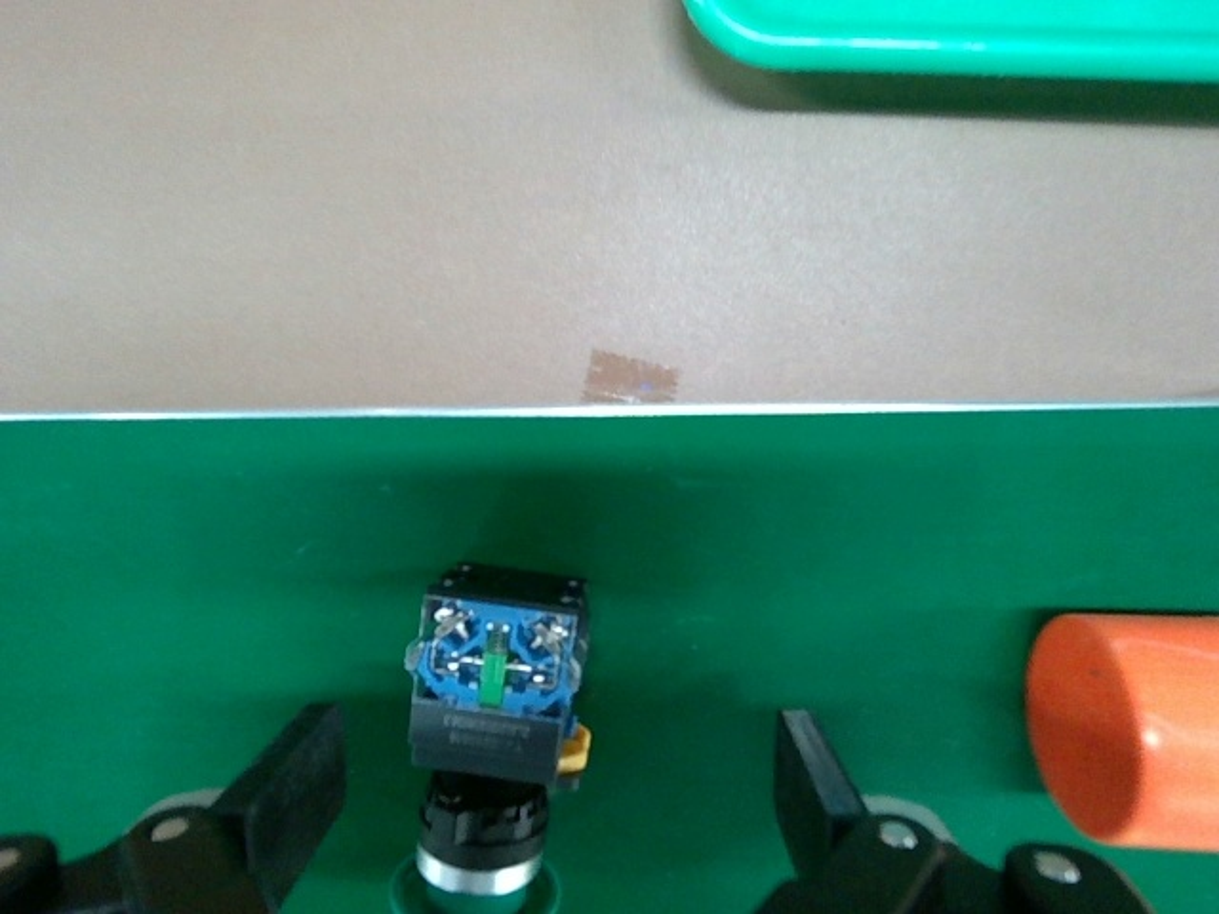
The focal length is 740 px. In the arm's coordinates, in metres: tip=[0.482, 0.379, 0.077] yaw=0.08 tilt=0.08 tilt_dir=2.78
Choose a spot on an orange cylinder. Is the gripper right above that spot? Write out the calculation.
Orange cylinder: pixel (1124, 686)
Going straight down, the gripper lands at: (565, 728)
Offset right in the image ≈ 0.115 m
Offset up in the image ≈ 0.013 m
Image right, in the arm's axes = (cos(yaw), sin(yaw)) = (cos(0.08), sin(0.08)) = (0.997, 0.080)
Image up, in the arm's axes = (-sin(yaw), cos(yaw)) = (-0.080, 0.997)
Move = offset right × image right + offset up × image up = 0.115 × (0.997, 0.080) + 0.013 × (-0.080, 0.997) = (0.114, 0.022) m
Goal = tip + move = (0.482, 0.379) + (0.114, 0.022) = (0.596, 0.401) m
Length of the move = √(0.114² + 0.022²) = 0.116 m
Lined up (within 0.02 m)? 0.116 ≥ 0.02, so no
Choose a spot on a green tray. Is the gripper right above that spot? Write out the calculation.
Green tray: pixel (1080, 39)
Going straight down, the gripper lands at: (565, 728)
Offset right in the image ≈ 0.137 m
Offset up in the image ≈ 0.170 m
Image right, in the arm's axes = (cos(yaw), sin(yaw)) = (cos(0.08), sin(0.08)) = (0.997, 0.080)
Image up, in the arm's axes = (-sin(yaw), cos(yaw)) = (-0.080, 0.997)
Move = offset right × image right + offset up × image up = 0.137 × (0.997, 0.080) + 0.170 × (-0.080, 0.997) = (0.123, 0.180) m
Goal = tip + move = (0.482, 0.379) + (0.123, 0.180) = (0.605, 0.559) m
Length of the move = √(0.123² + 0.180²) = 0.218 m
Lined up (within 0.02 m)? 0.218 ≥ 0.02, so no
